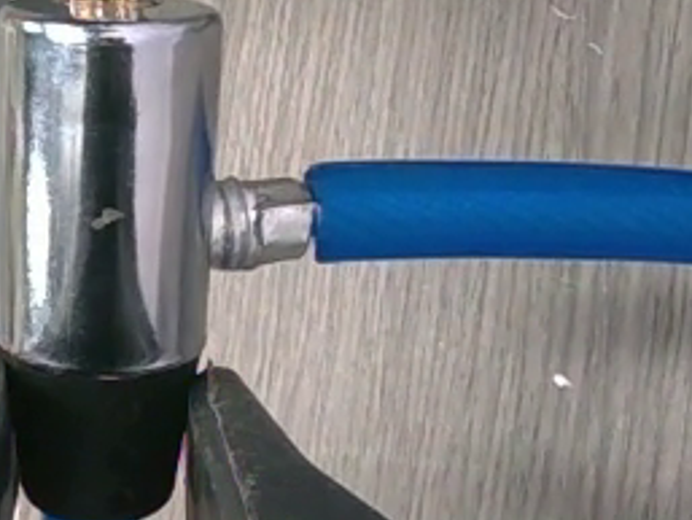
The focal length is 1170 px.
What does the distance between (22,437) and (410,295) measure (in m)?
0.141

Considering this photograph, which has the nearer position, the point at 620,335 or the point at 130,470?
the point at 130,470

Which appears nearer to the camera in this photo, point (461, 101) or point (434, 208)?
point (434, 208)

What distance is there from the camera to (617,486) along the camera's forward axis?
9.53 inches

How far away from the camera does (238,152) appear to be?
0.283 meters

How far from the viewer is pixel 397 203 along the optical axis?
14.4 cm

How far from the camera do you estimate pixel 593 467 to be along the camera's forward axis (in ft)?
0.801

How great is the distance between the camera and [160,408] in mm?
131

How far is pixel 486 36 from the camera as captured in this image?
266 mm

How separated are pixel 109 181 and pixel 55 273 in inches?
0.48

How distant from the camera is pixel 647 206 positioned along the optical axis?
15.5 cm

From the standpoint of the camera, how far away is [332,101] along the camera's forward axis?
10.87 inches

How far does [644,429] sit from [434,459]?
0.042m

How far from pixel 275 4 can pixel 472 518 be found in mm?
128

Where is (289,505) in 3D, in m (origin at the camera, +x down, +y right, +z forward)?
(0.020, -0.005, 0.097)

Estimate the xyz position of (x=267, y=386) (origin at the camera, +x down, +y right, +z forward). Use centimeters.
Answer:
(2.9, -1.9, 27.1)

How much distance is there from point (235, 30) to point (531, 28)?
0.072m

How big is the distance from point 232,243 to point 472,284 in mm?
130

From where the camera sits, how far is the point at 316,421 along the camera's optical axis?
0.869 ft

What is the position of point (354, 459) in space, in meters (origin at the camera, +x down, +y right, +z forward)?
(0.044, 0.001, 0.261)
